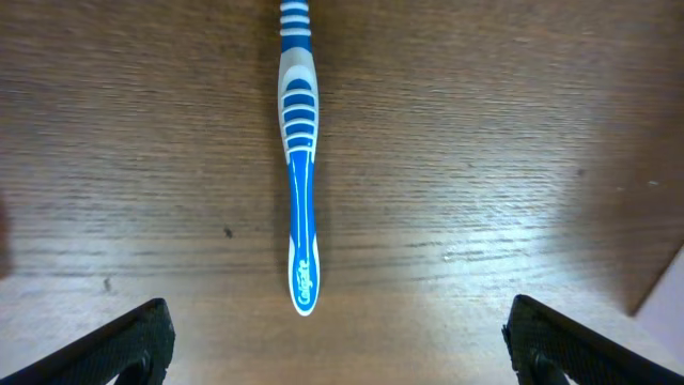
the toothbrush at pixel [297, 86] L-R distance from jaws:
Left by 0.013 meters
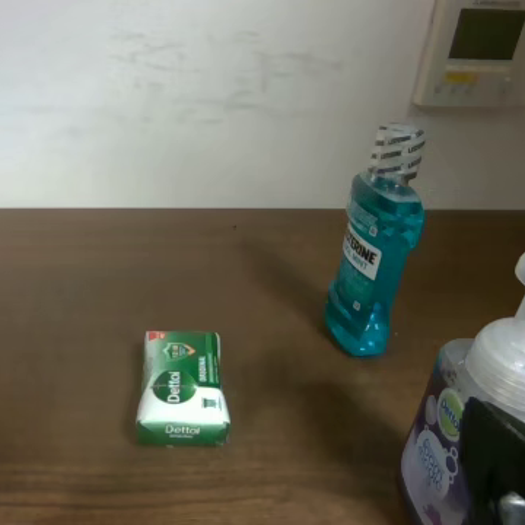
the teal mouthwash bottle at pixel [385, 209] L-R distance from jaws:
Right by 0.130 meters
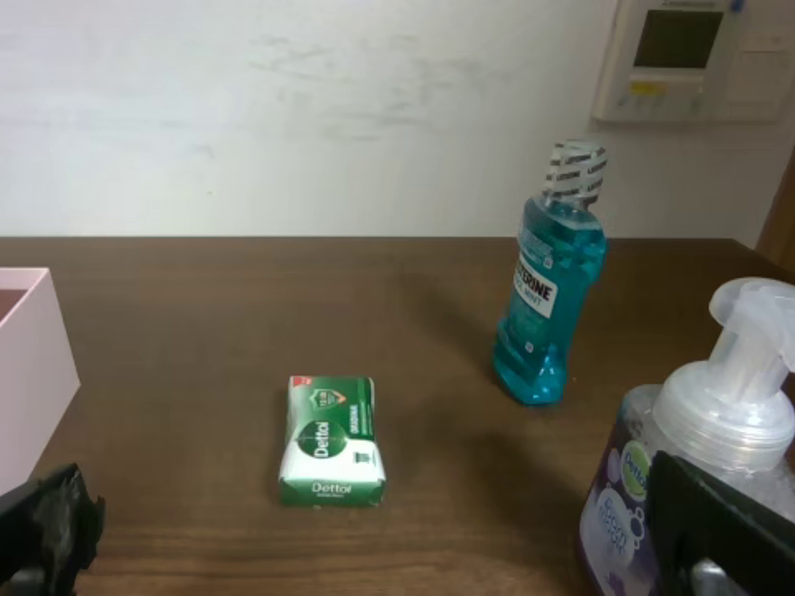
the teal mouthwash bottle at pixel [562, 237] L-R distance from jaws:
Right by 0.130 meters
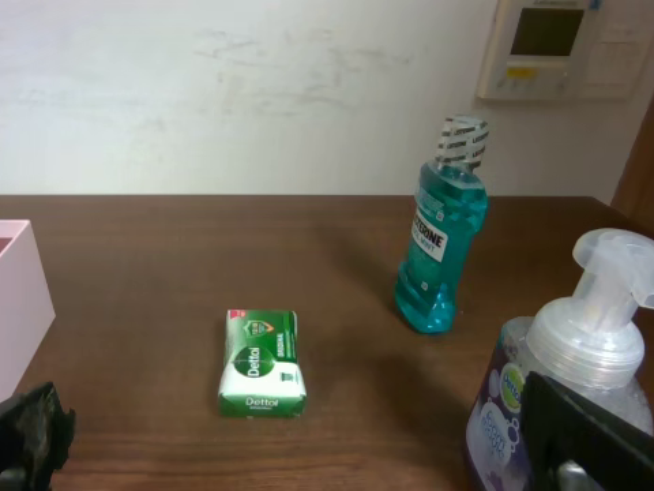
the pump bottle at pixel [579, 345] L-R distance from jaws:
Right by 0.134 meters
